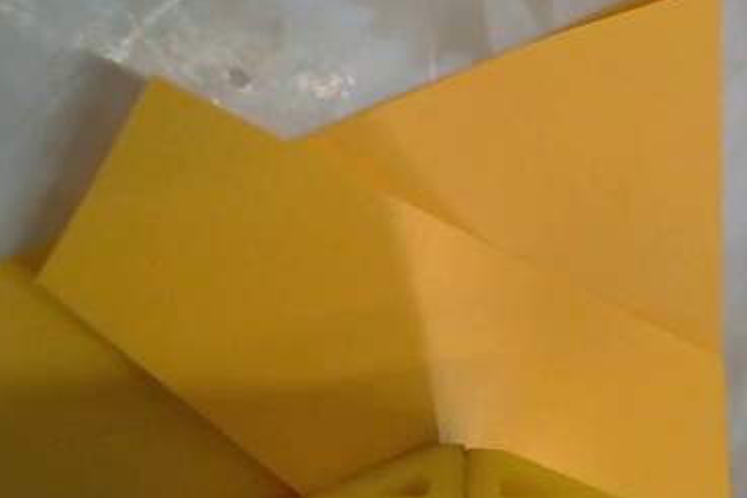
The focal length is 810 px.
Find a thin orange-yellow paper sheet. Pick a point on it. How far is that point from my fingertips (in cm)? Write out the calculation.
Where the fingertips would meet: pixel (464, 489), depth ≈ 9.4 cm
Thin orange-yellow paper sheet: pixel (329, 321), depth ≈ 7.4 cm
Ahead = object depth - fingertip depth = 7.4 - 9.4 = -2.0 cm
Right of the fingertips ≈ -1.3 cm
Down from the fingertips ≈ -2.3 cm
Straight-line distance = √(ahead² + right² + down²) = √((-2.0)² + (-1.3)² + (-2.3)²) = 3.3 cm
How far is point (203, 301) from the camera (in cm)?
6.5
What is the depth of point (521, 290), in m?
0.092
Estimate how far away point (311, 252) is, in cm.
7.1
